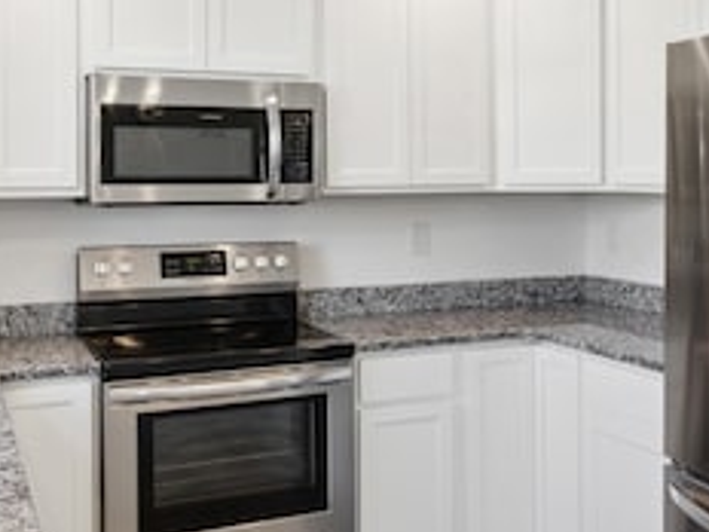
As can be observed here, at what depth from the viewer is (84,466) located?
2.95 metres

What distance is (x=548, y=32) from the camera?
3585mm

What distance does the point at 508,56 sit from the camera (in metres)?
3.66

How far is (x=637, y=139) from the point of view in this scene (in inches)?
131

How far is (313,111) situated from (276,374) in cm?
87

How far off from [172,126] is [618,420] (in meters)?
1.65

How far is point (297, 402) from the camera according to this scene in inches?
125

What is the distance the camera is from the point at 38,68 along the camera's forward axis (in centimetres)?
312

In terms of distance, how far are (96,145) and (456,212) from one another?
1463 millimetres

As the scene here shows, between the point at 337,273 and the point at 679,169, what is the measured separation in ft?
5.47

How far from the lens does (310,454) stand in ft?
10.5

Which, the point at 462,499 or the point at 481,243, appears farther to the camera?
the point at 481,243

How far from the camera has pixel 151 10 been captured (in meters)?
3.23

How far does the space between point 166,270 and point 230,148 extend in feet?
1.67

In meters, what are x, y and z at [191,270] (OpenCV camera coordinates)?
(-0.55, 0.01, 3.56)

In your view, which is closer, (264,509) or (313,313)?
(264,509)

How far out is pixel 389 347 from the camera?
3295 millimetres

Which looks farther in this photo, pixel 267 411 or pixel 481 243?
pixel 481 243

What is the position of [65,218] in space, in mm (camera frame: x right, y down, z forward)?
(-949, -161, 3483)

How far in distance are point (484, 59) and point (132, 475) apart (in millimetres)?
1859

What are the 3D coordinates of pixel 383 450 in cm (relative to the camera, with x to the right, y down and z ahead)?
(10, 59, 333)
